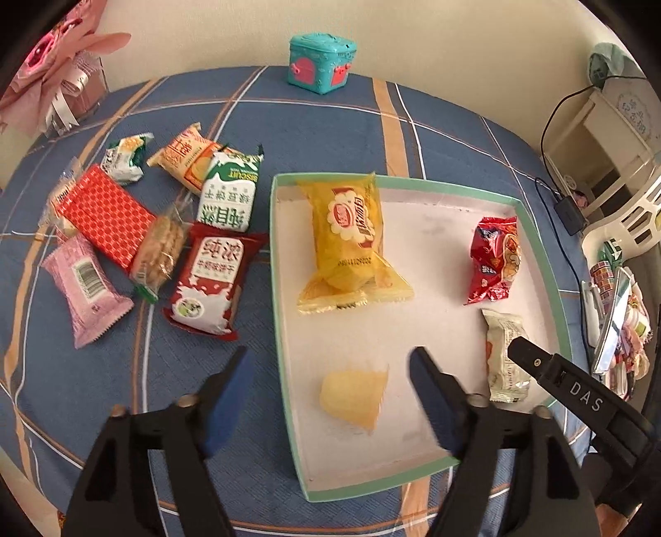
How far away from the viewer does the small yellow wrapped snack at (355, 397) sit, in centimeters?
13.8
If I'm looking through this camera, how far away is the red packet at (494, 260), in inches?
6.9
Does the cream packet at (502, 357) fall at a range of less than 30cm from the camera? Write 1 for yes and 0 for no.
1
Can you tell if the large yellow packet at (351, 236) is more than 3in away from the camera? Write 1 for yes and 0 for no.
1
